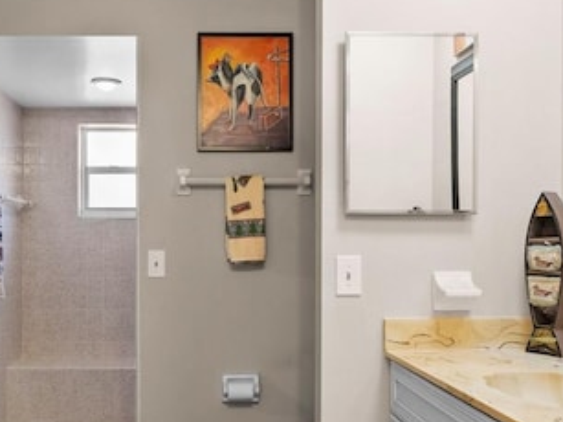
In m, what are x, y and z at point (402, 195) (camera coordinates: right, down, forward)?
(0.38, -0.05, 2.17)

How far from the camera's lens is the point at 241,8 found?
10.4ft

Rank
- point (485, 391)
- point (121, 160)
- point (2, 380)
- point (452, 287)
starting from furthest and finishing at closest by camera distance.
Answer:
point (121, 160)
point (2, 380)
point (452, 287)
point (485, 391)

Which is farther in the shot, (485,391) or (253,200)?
(253,200)

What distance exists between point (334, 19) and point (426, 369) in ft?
3.68

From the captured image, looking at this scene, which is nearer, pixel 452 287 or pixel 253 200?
pixel 452 287

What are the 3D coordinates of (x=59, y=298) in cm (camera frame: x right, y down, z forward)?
(-163, 64, 471)

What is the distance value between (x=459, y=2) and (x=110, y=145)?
10.6ft

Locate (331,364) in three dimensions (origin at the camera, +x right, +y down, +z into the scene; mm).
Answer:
(155, 493, 2139)

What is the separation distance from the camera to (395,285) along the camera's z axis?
2.18 m

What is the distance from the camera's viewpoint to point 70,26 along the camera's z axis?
3055 millimetres

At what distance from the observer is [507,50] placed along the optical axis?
2246mm

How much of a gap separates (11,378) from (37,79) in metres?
1.96

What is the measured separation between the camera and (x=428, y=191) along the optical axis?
7.18 feet

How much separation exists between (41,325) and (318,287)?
3149 mm

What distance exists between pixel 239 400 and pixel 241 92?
56.8 inches

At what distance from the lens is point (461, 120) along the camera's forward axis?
2.21 metres

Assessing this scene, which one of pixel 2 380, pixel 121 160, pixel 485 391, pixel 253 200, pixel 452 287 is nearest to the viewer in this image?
pixel 485 391

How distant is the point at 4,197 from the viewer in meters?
4.14

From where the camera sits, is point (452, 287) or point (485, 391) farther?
point (452, 287)

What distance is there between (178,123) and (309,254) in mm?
867

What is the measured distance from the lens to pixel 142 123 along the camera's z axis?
3.07m

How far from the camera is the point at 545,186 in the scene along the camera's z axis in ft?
7.36
